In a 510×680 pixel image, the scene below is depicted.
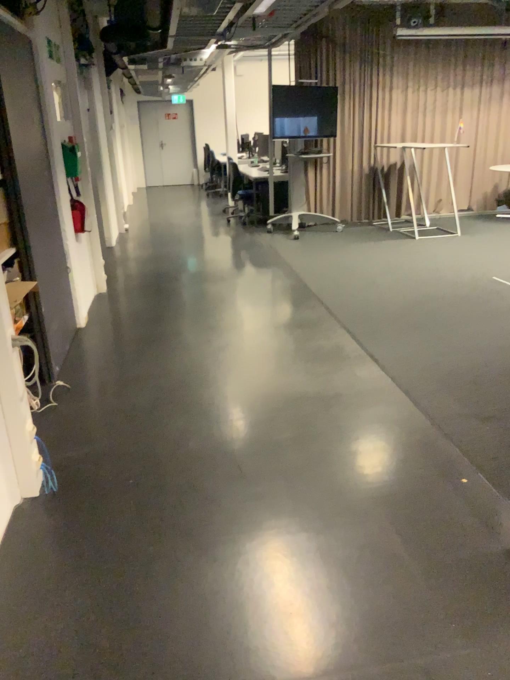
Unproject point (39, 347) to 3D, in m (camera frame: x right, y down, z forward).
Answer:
(-1.08, 0.08, 2.88)

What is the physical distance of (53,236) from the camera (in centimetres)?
378

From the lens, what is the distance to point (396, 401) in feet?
10.3

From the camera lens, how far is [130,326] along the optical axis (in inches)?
174

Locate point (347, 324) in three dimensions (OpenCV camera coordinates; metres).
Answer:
(0.72, -0.06, 4.33)

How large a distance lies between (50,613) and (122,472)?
786mm

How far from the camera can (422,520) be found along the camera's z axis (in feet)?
7.23

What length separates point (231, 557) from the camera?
6.71 feet

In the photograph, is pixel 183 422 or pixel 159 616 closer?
pixel 159 616

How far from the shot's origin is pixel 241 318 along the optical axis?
14.8ft

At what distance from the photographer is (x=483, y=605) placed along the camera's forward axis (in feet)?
5.94

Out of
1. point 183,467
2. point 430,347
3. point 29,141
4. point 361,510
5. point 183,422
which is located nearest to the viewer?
point 361,510

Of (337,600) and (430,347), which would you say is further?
(430,347)

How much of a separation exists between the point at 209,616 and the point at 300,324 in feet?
9.09

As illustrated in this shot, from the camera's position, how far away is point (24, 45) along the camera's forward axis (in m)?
3.25

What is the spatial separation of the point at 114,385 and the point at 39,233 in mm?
1035

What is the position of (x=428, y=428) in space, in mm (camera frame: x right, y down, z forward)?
(874, 478, 2855)

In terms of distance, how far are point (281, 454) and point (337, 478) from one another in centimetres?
31

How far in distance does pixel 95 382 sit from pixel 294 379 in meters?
1.22

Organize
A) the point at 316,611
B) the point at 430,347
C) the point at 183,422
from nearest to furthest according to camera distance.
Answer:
the point at 316,611
the point at 183,422
the point at 430,347

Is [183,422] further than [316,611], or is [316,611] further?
[183,422]

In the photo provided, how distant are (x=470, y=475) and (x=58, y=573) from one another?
170cm

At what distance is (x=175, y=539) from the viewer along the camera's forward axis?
2.15m
